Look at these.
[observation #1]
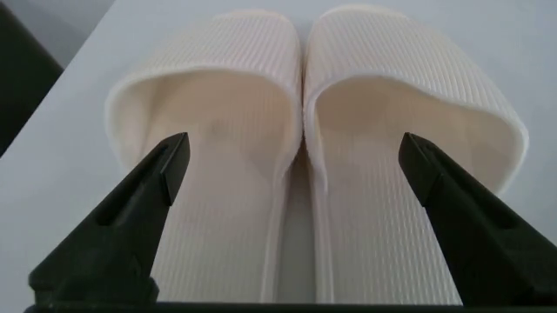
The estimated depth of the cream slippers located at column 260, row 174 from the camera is 16.9 centimeters.
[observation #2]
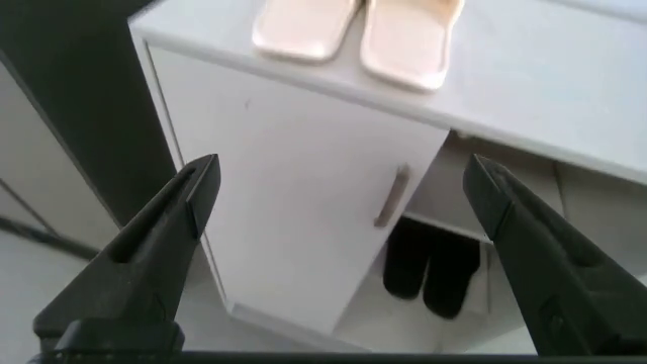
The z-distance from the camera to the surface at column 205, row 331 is 91.0 centimeters.
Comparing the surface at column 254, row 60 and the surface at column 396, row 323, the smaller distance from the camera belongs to the surface at column 254, row 60.
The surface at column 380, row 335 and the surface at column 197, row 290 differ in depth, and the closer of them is the surface at column 380, row 335.
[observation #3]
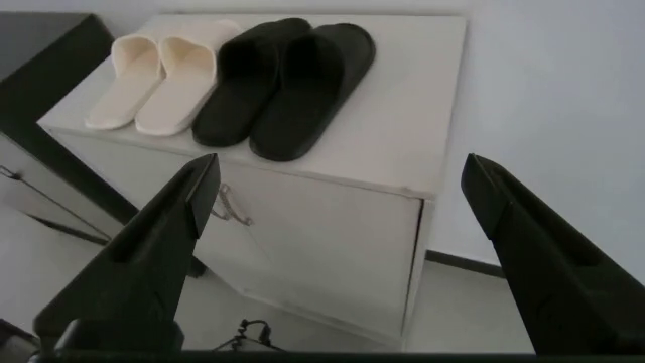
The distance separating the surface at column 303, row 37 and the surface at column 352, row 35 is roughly 5.9 centimeters.
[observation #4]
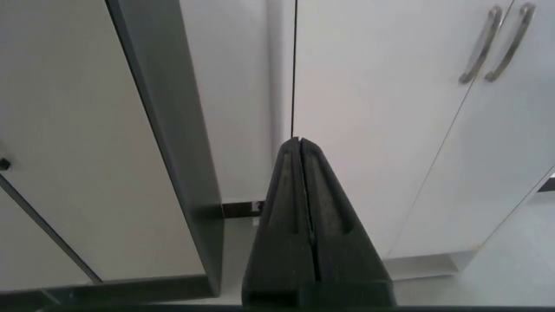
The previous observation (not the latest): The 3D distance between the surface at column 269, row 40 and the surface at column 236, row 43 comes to 4.3 centimeters.
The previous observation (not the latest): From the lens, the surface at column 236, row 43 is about 38.8 centimeters away.
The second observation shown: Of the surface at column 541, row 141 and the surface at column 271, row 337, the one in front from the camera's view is the surface at column 541, row 141.
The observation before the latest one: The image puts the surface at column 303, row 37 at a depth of 36.4 centimeters.
